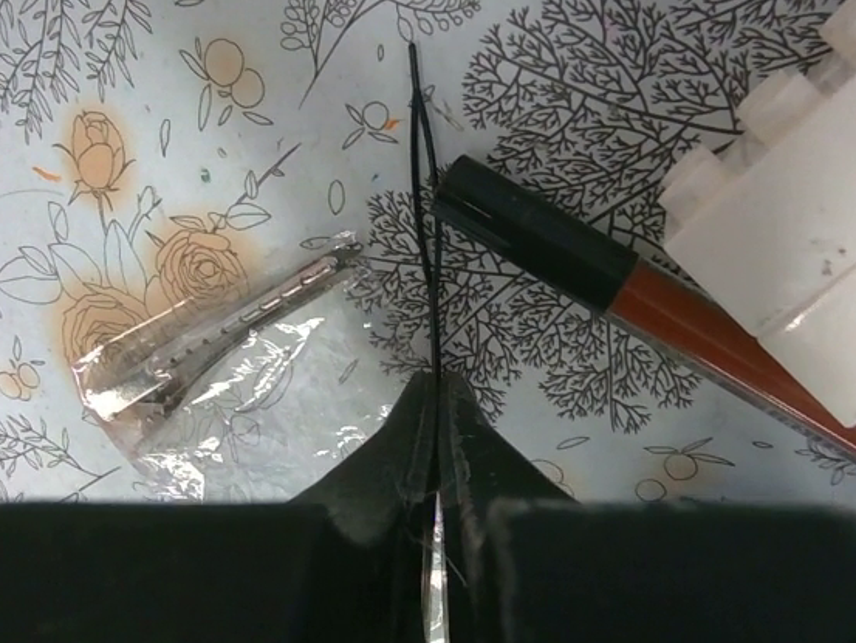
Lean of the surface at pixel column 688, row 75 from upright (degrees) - 90°
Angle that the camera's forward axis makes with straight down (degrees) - 29°
